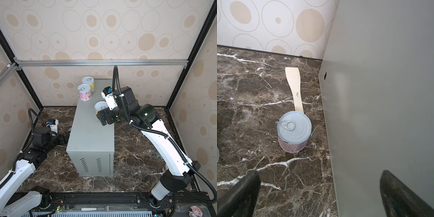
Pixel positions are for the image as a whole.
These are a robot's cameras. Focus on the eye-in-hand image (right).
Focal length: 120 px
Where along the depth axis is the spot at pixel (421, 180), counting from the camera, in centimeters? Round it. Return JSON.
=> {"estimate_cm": 11}
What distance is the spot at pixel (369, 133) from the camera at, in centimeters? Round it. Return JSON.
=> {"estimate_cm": 18}
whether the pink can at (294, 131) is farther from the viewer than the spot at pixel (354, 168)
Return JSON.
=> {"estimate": true}
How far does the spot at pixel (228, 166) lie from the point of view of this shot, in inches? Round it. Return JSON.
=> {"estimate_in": 10}
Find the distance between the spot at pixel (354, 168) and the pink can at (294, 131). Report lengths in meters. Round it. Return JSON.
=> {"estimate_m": 0.14}
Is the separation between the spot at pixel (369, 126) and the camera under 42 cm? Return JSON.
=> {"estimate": true}
